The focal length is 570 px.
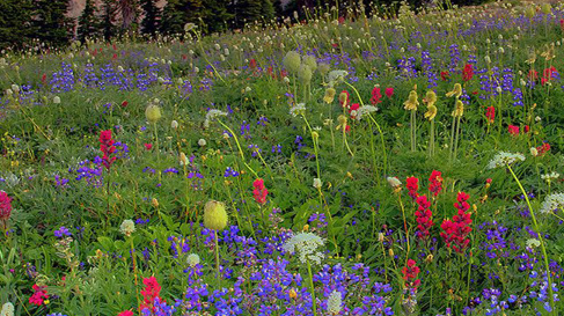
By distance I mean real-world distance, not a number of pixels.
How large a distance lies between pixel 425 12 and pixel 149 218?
1391 centimetres

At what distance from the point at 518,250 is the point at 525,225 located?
0.38 m

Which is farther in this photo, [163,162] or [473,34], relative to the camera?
[473,34]

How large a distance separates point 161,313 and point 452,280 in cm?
213

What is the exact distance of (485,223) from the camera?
4603mm

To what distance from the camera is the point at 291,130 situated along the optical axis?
690 cm

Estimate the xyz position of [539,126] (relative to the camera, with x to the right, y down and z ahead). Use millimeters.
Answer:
(3023, -379, 6551)

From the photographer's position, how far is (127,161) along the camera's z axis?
19.3 feet

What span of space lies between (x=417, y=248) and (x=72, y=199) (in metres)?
2.97

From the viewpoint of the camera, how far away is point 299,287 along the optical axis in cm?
353

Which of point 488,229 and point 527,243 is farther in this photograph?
point 488,229

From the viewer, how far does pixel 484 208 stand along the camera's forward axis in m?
4.81

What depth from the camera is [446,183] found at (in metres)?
5.07

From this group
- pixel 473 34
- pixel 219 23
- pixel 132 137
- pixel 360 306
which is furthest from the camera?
pixel 219 23

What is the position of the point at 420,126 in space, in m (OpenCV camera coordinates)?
(1.74, -0.41, 7.02)

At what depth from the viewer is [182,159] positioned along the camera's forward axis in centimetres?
473

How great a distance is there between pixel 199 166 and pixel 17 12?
54.2 metres

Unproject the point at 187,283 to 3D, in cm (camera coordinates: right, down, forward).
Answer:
(-58, 76, 375)

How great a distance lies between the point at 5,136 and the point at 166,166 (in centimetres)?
322

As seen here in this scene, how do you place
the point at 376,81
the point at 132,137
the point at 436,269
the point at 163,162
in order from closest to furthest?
the point at 436,269 < the point at 163,162 < the point at 132,137 < the point at 376,81

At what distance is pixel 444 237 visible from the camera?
4399mm

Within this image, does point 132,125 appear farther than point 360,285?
Yes

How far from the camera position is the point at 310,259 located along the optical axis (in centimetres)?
359
